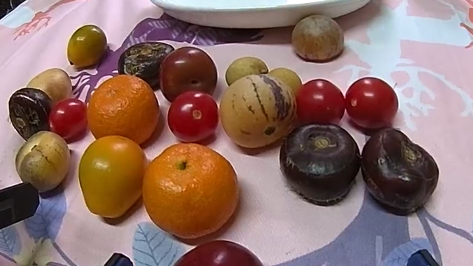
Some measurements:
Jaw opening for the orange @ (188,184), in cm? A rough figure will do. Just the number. 4
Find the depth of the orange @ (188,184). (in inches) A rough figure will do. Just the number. 5
